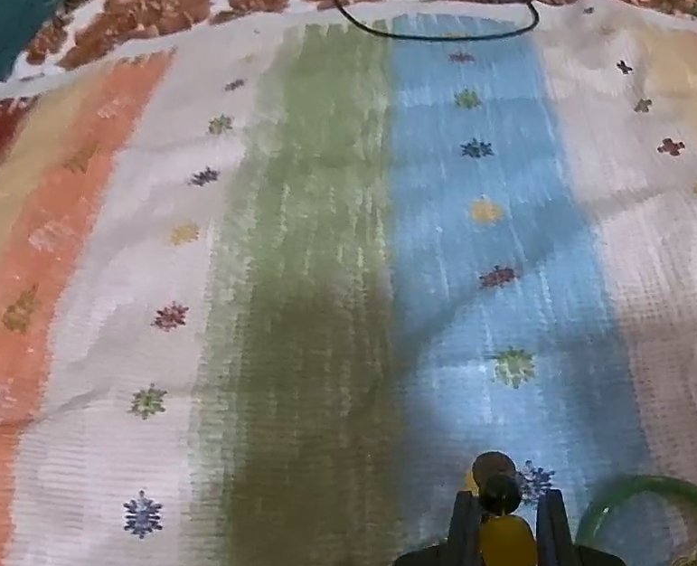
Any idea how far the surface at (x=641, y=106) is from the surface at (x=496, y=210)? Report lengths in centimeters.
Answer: I get 17.4 cm.
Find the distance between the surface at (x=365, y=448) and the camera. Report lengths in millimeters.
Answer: It's 245 mm away.
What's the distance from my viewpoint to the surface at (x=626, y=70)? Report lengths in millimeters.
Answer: Close to 409 mm.
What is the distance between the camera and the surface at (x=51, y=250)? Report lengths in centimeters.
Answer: Looks like 37.1 cm.
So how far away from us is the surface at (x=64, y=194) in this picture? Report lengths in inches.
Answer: Close to 16.1 in.
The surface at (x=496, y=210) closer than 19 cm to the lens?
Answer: No
